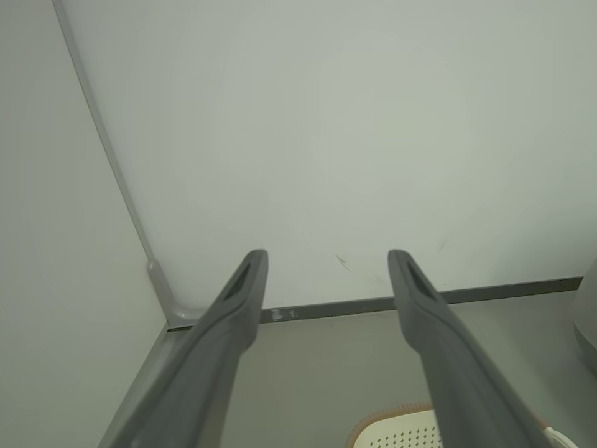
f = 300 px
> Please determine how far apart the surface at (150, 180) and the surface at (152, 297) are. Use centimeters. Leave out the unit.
29.8
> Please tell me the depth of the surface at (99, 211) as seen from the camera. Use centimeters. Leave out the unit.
68.1
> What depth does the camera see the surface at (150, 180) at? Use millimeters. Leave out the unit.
770
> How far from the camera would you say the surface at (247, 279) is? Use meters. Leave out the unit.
0.094
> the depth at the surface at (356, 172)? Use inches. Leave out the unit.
28.3
